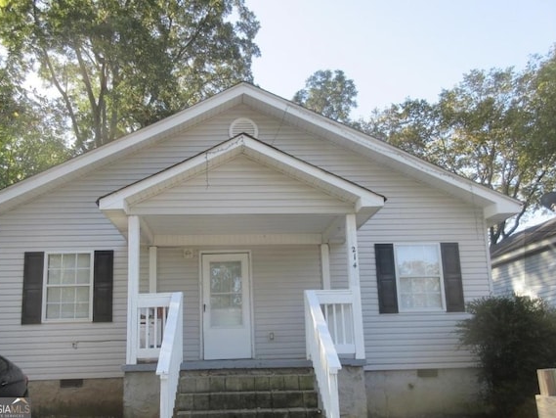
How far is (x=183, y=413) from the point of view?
7.04m

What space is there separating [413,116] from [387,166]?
1429 cm

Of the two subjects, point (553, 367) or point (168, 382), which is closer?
point (168, 382)

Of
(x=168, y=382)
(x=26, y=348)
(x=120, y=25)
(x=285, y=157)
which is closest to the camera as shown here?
(x=168, y=382)

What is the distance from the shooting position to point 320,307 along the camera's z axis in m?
7.53

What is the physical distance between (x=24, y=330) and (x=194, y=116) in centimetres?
454

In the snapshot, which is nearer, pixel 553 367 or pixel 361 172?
pixel 553 367

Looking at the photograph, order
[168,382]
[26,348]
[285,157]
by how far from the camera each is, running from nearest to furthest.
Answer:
1. [168,382]
2. [285,157]
3. [26,348]

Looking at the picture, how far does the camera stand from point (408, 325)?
9733 millimetres

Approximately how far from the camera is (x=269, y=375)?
747 cm

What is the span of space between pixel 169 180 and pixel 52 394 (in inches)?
167

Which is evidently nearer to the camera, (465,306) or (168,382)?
(168,382)

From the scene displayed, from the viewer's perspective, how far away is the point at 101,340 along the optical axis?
369 inches

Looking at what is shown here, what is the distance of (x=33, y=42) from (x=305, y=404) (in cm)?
1587

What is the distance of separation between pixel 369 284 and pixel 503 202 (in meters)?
2.69

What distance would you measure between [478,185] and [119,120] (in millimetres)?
15307

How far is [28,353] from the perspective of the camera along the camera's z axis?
9.27m

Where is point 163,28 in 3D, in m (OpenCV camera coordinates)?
(-4.13, -6.49, 20.52)

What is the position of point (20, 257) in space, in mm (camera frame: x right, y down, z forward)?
(-4329, 820, 9558)

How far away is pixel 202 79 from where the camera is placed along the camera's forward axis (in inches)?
860

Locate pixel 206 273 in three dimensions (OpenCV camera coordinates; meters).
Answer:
(-1.24, 1.12, 9.88)

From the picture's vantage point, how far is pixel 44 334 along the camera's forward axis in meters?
9.34

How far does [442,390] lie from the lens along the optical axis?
9.48 metres
